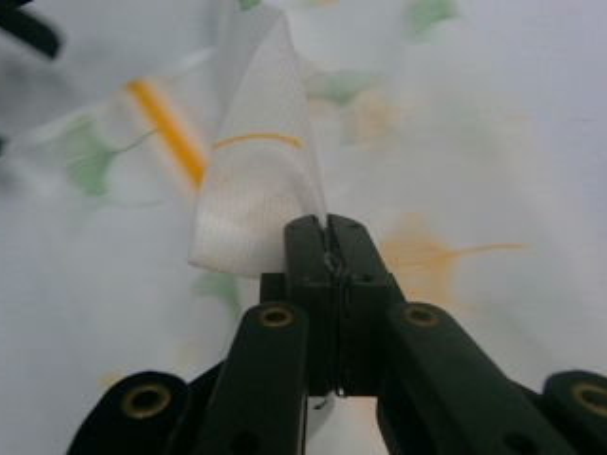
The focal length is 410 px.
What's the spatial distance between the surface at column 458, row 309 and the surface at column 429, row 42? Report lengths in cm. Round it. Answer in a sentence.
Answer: I get 19 centimeters.
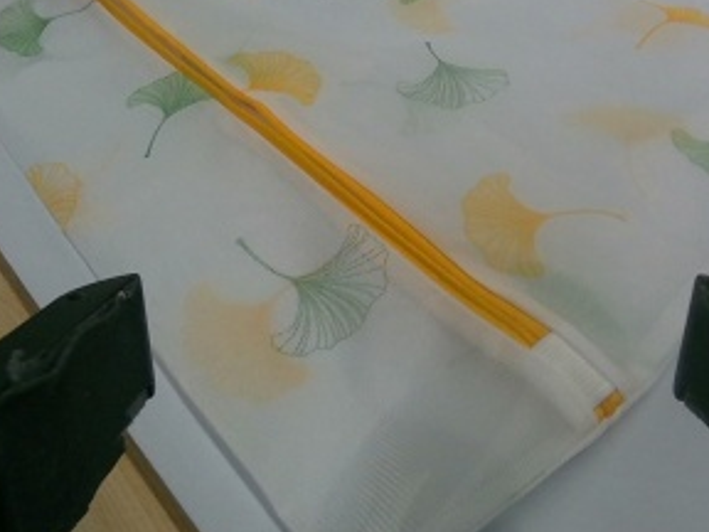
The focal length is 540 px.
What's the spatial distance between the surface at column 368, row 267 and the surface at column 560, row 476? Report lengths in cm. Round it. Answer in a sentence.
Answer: I get 9 centimeters.
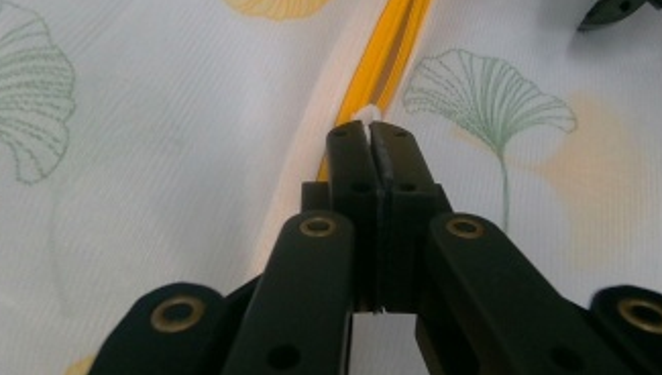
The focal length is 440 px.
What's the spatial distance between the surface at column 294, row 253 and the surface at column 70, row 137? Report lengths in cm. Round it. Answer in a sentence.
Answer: I get 8 centimeters.
